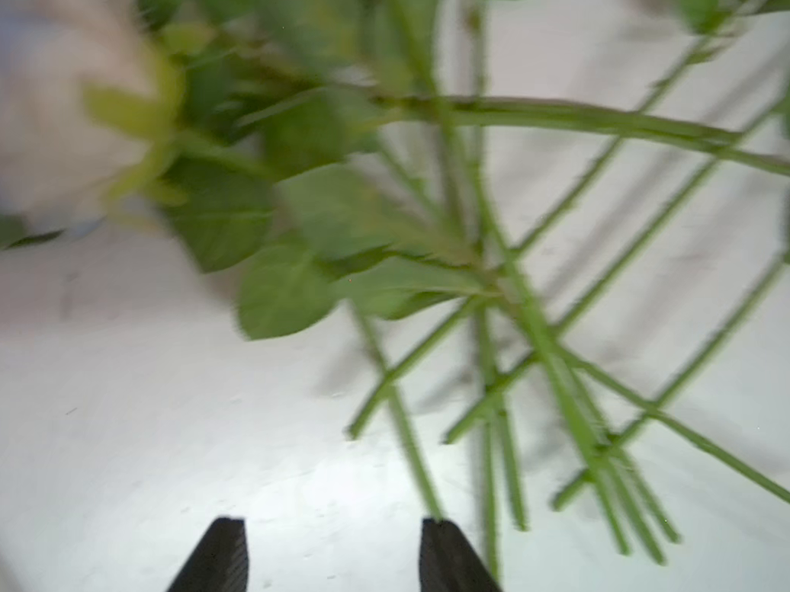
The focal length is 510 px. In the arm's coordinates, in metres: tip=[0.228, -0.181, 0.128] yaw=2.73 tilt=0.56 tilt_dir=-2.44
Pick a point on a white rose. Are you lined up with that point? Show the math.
White rose: at (60, 91)
Spot straight below the gripper: (250, 401)
Offset right in the picture ≈ -0.057 m
Offset up in the picture ≈ 0.092 m
Picture right, in the arm's axes = (cos(yaw), sin(yaw)) = (cos(2.73), sin(2.73)) = (-0.916, 0.400)
Picture up, in the arm's axes = (-sin(yaw), cos(yaw)) = (-0.400, -0.916)
Move = offset right × picture right + offset up × picture up = -0.057 × (-0.916, 0.400) + 0.092 × (-0.400, -0.916) = (0.015, -0.107) m
New position = tip + move = (0.228, -0.181) + (0.015, -0.107) = (0.243, -0.288) m
Distance to move = √(0.015² + (-0.107)²) = 0.108 m
Lined up (within 0.02 m)? 0.108 ≥ 0.02, so no
